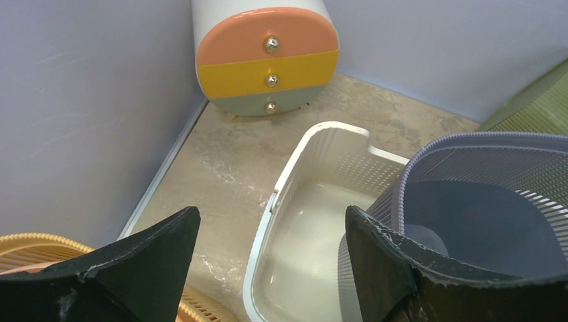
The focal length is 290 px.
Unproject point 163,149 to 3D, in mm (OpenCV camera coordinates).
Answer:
(-246, -29, 569)

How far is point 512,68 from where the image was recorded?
526 millimetres

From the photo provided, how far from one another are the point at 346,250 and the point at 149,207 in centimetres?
35.0

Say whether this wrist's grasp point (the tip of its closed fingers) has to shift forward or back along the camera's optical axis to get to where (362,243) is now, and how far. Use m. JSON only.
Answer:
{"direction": "back", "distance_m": 0.034}

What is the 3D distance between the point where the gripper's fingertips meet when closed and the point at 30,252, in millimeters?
193

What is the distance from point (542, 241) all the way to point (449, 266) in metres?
0.39

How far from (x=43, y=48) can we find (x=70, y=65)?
0.03 metres

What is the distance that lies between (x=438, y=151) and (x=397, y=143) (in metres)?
0.34

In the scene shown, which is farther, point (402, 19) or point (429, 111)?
point (429, 111)

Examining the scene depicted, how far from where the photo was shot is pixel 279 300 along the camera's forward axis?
0.47m

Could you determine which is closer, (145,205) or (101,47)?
(101,47)

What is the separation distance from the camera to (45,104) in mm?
326

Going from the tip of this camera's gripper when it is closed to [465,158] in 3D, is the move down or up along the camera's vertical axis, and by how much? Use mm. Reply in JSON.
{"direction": "up", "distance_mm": 29}

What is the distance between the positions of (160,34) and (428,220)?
53.7 centimetres

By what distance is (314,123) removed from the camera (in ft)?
1.97

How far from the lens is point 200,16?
1.368 feet

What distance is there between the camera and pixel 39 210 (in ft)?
1.20

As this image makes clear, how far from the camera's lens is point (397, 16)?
0.52 m

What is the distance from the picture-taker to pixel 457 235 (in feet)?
1.53

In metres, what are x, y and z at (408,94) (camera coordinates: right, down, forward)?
(0.273, -0.156, 0.647)

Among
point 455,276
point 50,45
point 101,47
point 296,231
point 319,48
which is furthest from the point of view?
point 296,231

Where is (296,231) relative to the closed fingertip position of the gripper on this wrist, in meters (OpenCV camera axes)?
(0.022, 0.095, 0.364)

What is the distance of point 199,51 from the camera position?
1.325 ft

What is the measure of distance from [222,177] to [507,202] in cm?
44.1

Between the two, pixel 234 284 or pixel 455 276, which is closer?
pixel 455 276

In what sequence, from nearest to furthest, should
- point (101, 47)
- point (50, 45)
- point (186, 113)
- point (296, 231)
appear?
point (50, 45), point (101, 47), point (296, 231), point (186, 113)

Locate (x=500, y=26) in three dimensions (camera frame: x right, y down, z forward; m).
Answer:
(0.354, -0.229, 0.475)
